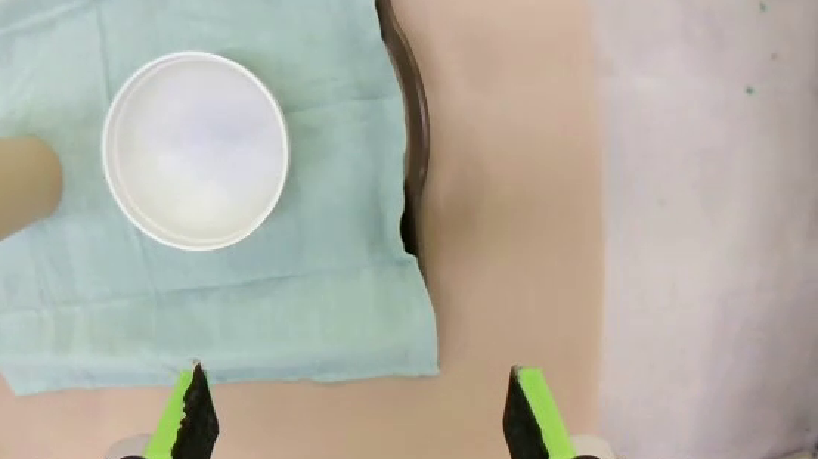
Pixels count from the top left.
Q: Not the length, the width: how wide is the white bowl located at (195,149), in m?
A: 0.114 metres
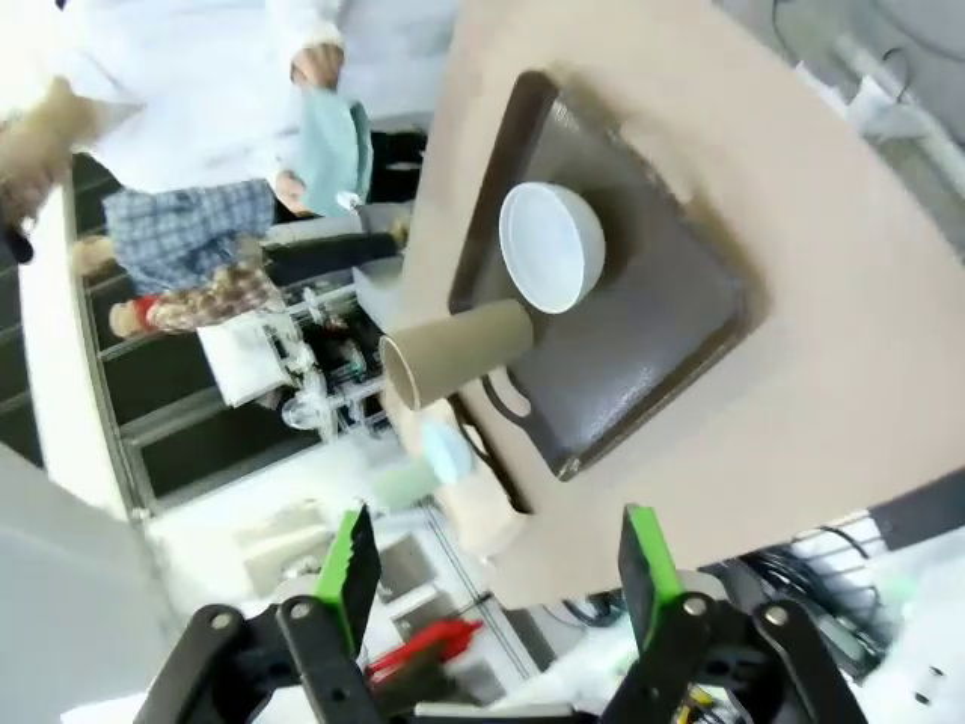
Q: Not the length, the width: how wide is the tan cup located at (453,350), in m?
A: 0.072 metres
